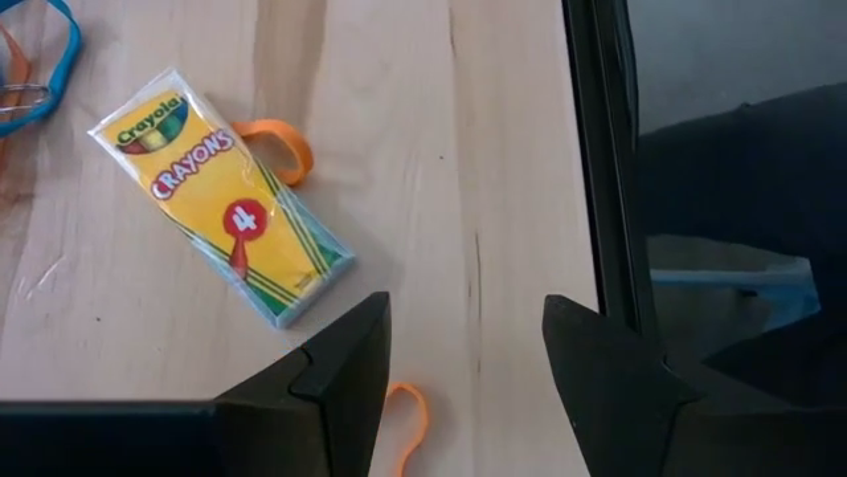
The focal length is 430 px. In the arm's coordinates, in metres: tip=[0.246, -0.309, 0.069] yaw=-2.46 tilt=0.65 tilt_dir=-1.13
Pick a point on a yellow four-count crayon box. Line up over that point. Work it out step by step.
Yellow four-count crayon box: at (221, 208)
Spot straight below the gripper: (429, 332)
Error right in the image ≈ -0.075 m
Error up in the image ≈ 0.040 m
Image right, in the arm's axes = (cos(yaw), sin(yaw)) = (cos(-2.46), sin(-2.46)) = (-0.777, -0.630)
Image up, in the arm's axes = (-sin(yaw), cos(yaw)) = (0.630, -0.777)
Move = error right · image right + error up · image up = -0.075 · (-0.777, -0.630) + 0.040 · (0.630, -0.777) = (0.083, 0.016) m
Goal = tip + move = (0.246, -0.309) + (0.083, 0.016) = (0.329, -0.293) m
Length of the move = √(0.083² + 0.016²) = 0.085 m
Lined up already (within 0.02 m)? 0.085 ≥ 0.02, so no
